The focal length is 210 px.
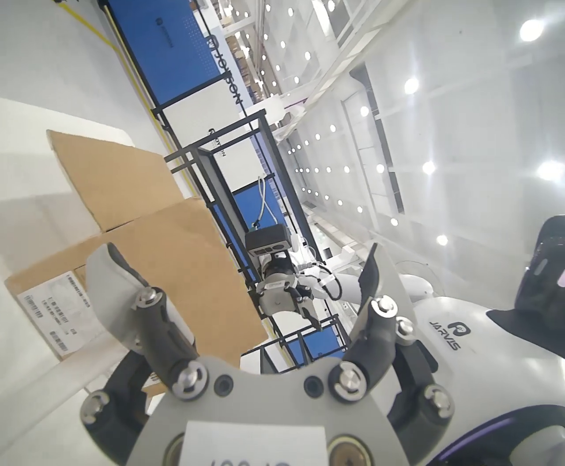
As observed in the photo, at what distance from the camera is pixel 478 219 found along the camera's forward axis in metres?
3.96

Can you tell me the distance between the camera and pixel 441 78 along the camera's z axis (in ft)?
11.83

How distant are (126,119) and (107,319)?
2751mm

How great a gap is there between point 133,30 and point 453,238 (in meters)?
6.81

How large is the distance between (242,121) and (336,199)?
6.55 meters

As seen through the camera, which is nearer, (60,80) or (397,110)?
(60,80)

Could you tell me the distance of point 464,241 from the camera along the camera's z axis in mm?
4405

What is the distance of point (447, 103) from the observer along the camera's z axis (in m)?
3.72

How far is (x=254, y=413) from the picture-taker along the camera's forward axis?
5.1cm

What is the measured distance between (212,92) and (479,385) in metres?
3.45

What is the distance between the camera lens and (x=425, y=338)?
387 millimetres

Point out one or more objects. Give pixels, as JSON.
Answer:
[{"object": "box", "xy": [177, 246]}]

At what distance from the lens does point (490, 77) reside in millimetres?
3181

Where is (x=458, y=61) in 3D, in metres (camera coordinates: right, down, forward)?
(3.406, -3.171, 3.428)

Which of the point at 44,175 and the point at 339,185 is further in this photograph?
the point at 339,185

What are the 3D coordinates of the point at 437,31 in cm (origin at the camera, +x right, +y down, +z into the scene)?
(291.4, -357.9, 326.8)

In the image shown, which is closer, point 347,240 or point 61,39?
point 61,39

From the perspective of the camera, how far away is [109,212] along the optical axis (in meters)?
0.25
